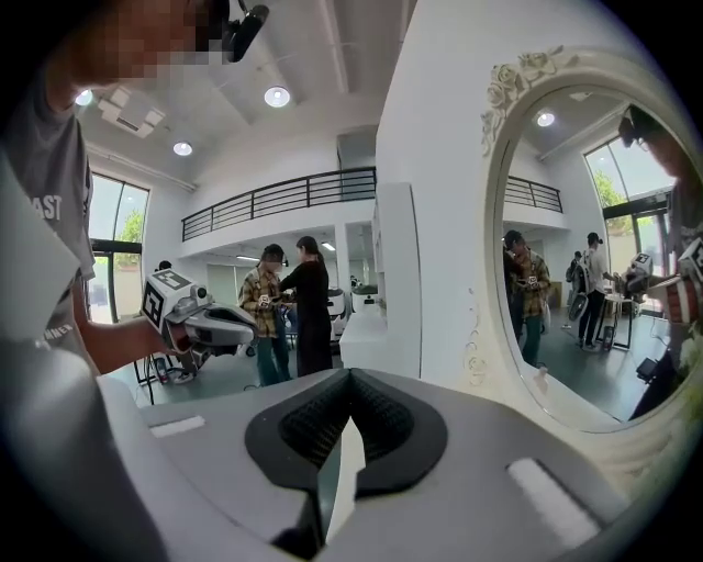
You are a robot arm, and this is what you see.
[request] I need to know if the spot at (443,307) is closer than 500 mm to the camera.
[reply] no
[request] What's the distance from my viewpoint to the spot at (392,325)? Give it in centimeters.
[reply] Roughly 119.4 cm.
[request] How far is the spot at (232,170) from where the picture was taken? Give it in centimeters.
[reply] About 385.4 cm from the camera.
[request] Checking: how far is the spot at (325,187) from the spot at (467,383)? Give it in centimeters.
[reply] approx 425.1 cm
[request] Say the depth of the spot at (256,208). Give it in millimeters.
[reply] It's 3826 mm away.
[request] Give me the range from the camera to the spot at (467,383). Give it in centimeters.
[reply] 44.4 cm or so.
